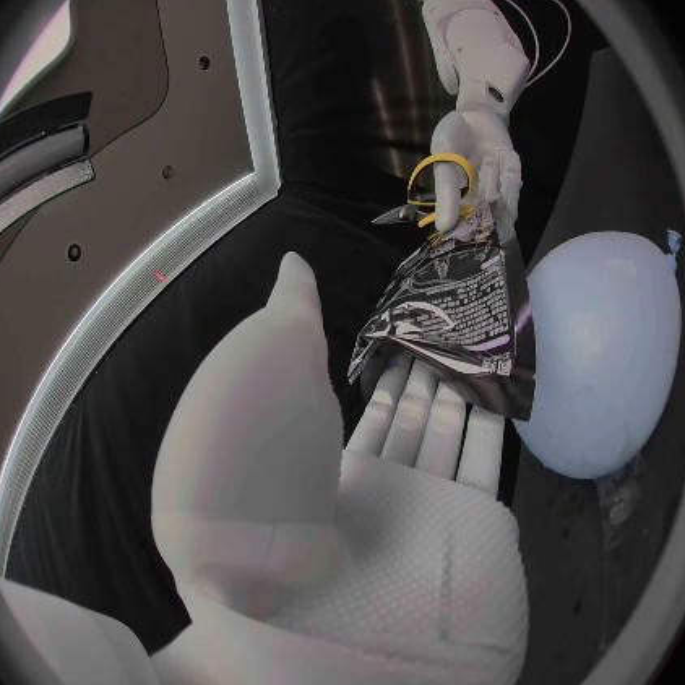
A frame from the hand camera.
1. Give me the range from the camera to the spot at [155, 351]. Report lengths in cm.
The depth is 81.1 centimetres.
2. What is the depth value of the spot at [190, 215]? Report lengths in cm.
The depth is 103.6 centimetres.
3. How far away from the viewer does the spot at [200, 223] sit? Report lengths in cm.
Roughly 110.8 centimetres.
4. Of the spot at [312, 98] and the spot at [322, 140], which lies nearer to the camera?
The spot at [312, 98], by the look of it.
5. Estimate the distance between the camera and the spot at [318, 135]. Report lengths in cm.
Maybe 117.3 centimetres.
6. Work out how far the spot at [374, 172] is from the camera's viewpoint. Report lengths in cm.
The spot at [374, 172] sits about 120.2 centimetres away.
